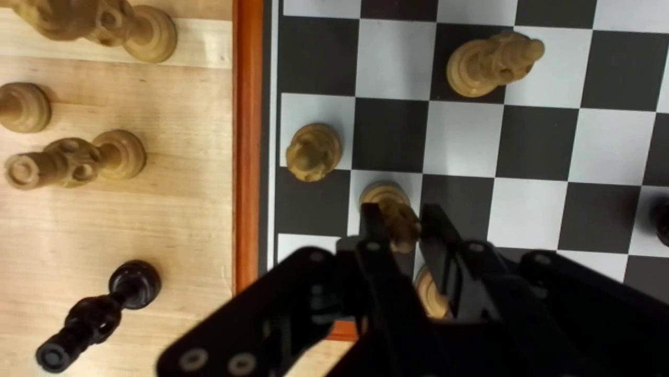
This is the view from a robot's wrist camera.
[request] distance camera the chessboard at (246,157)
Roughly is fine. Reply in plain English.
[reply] Close to 0.22 meters.
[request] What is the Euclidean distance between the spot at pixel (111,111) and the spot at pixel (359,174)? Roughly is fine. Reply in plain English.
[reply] 0.16 meters or so.
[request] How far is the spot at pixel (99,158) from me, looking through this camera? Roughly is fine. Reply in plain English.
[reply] Its depth is about 0.20 meters.
